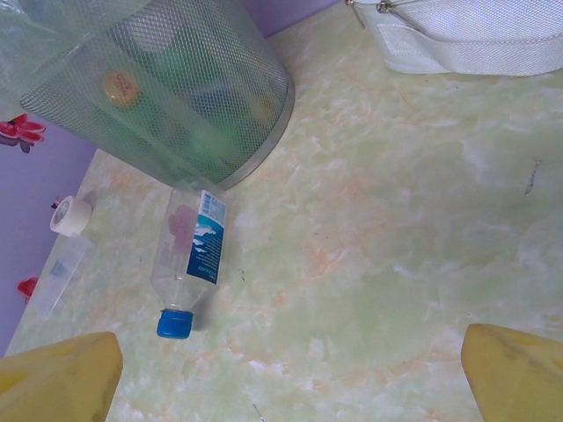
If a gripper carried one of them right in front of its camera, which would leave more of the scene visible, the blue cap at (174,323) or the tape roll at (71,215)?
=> the blue cap
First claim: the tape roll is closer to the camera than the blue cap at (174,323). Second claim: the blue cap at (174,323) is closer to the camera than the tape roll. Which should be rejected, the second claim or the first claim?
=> the first claim
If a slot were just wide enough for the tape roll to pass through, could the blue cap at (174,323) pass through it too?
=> yes
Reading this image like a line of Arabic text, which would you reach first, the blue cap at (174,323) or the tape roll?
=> the blue cap
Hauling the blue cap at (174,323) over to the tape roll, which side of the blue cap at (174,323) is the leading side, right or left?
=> left
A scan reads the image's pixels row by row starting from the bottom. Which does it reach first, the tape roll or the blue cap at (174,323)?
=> the blue cap
